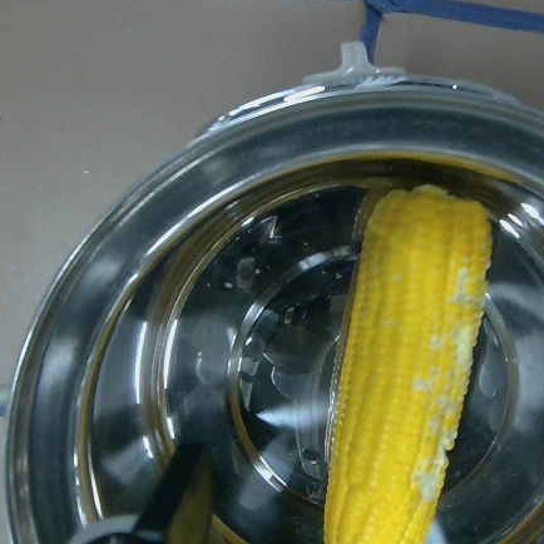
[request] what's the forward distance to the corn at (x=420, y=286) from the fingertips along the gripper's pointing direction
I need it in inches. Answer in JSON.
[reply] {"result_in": 2.4}
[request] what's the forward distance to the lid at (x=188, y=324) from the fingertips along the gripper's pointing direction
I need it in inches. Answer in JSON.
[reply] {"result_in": 3.6}
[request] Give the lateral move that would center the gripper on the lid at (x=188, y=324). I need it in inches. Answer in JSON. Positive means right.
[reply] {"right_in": -3.0}
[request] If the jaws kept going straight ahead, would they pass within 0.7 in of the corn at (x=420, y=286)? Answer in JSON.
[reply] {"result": false}
